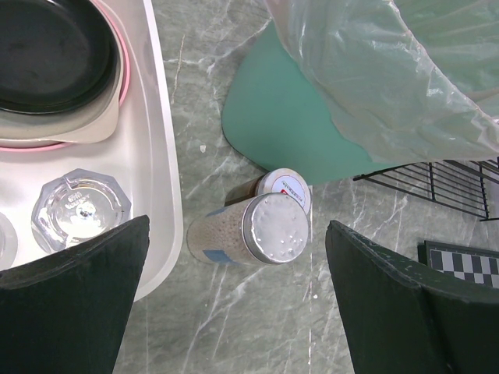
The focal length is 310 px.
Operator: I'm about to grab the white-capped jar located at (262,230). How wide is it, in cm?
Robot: 5.5 cm
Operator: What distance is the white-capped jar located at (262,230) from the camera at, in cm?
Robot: 23.4 cm
